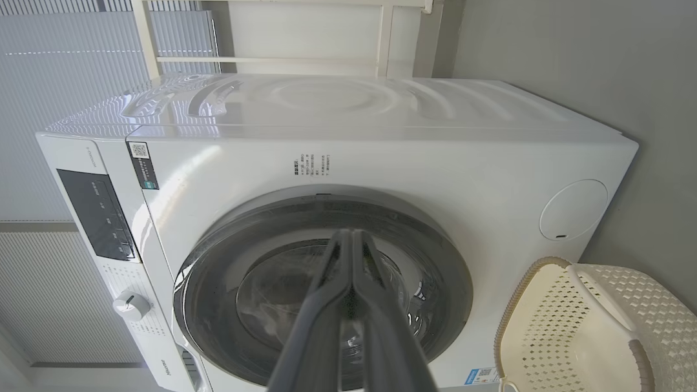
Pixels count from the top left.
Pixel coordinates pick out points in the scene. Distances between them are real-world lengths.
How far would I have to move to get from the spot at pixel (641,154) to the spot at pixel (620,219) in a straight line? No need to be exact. 10 centimetres
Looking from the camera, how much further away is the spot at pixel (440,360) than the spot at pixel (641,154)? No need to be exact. 21 centimetres
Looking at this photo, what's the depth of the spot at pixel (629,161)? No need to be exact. 42 centimetres
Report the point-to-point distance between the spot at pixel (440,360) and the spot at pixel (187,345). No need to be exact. 48 centimetres
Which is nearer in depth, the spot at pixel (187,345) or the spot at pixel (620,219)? the spot at pixel (620,219)
